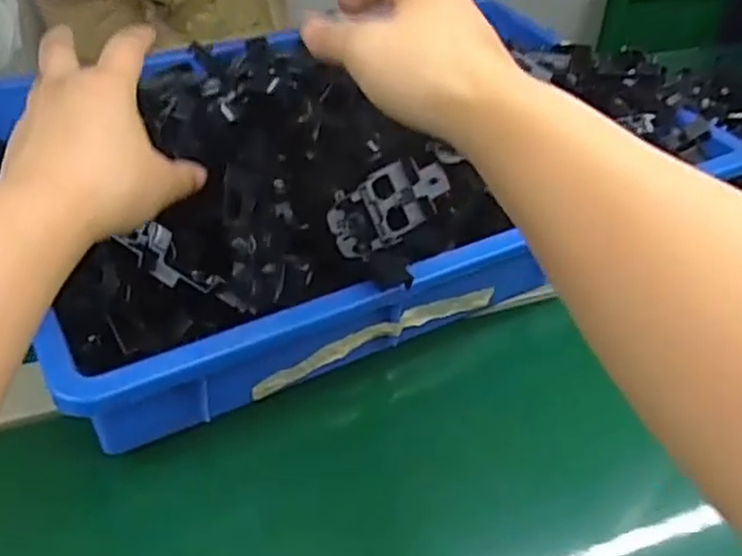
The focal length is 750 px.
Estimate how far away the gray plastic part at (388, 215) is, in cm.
47.4
